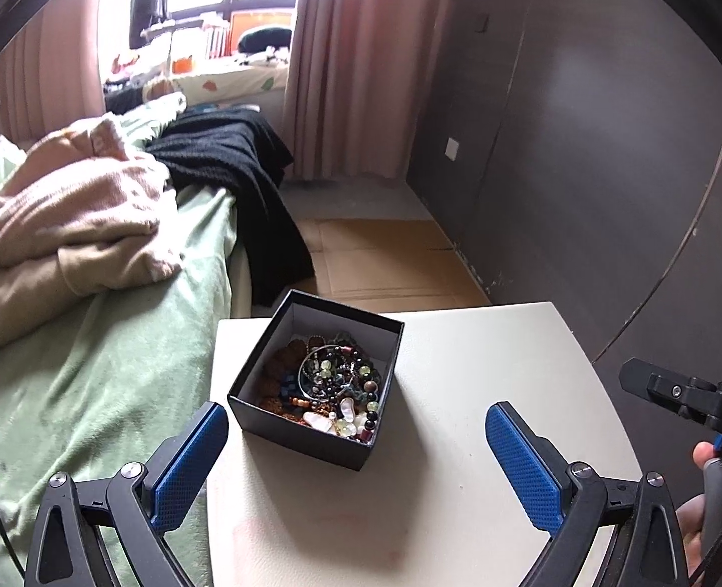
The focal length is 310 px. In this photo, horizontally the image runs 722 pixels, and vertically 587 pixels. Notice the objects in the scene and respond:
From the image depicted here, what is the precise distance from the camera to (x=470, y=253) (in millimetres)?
1171

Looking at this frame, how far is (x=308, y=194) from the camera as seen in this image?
147.6cm

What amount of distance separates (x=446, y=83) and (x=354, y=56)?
439 millimetres

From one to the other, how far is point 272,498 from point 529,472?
0.193 meters

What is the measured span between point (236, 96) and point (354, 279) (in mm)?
1118

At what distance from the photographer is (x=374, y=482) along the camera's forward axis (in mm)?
208

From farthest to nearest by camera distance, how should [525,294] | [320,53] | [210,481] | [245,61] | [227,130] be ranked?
[245,61], [320,53], [525,294], [227,130], [210,481]

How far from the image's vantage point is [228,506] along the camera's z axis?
0.174 meters

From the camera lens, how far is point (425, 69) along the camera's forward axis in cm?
121.7

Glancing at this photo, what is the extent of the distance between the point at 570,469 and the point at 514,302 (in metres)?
0.981

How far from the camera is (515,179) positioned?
2.851 feet

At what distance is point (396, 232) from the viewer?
1.306 m

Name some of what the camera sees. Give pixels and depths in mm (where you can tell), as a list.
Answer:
- open black box (303, 432): 185 mm
- white table (478, 367): 303 mm
- black garment (238, 166): 575 mm
- pink blanket (67, 216)
- dark wall (578, 166): 613 mm
- green sheet (77, 392)

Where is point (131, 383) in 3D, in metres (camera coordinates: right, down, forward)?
(-0.221, 0.082, 0.226)

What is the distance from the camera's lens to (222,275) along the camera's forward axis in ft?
1.344

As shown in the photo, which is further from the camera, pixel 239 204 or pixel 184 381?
pixel 239 204

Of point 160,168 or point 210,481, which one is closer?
point 210,481

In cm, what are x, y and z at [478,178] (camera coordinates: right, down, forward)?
(45.0, -44.6, 107.2)
